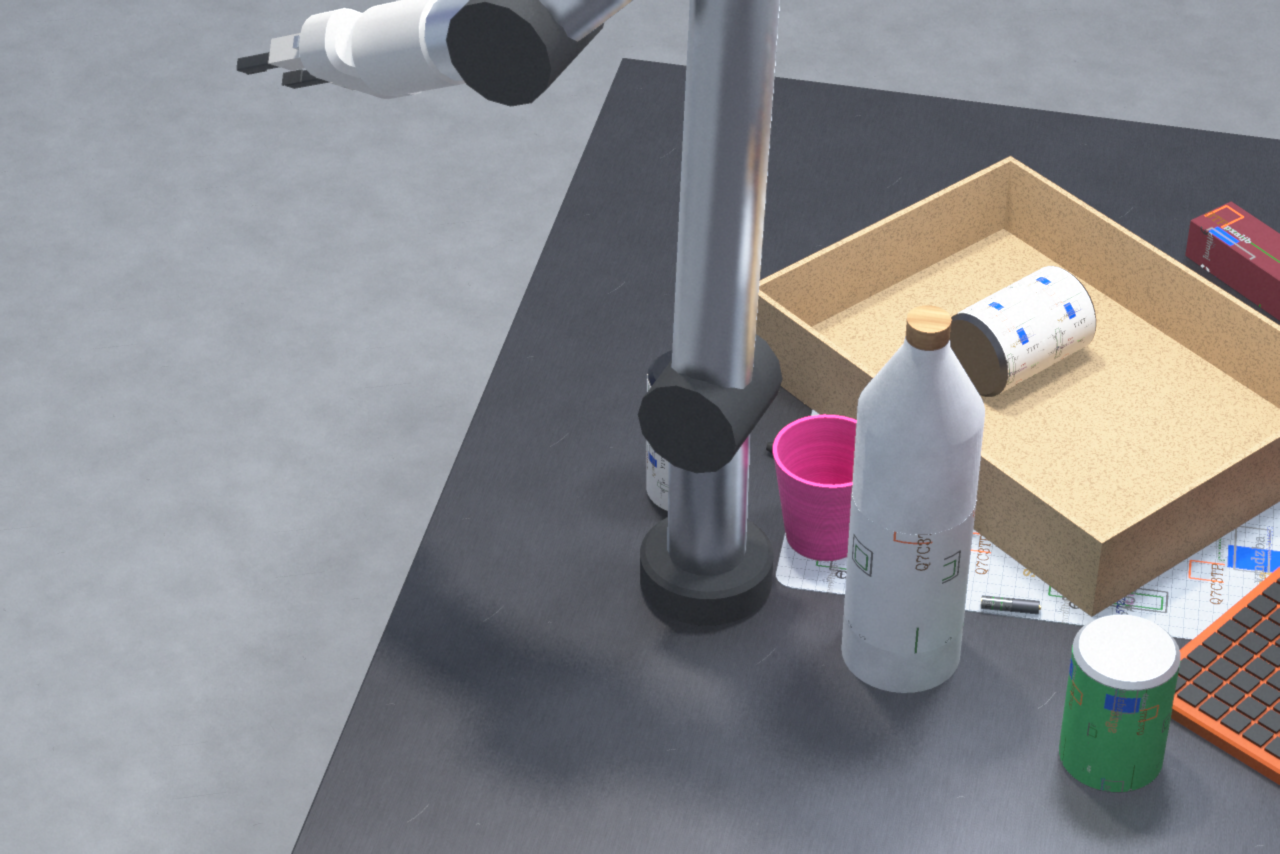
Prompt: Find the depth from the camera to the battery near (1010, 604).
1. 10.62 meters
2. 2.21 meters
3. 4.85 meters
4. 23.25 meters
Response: 2.

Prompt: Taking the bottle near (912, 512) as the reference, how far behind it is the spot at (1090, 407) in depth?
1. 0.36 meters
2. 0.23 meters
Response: 1.

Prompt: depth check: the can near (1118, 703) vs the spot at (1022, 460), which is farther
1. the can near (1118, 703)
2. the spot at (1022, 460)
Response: 2.

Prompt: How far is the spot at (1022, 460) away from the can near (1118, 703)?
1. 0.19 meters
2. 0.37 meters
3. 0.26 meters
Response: 2.

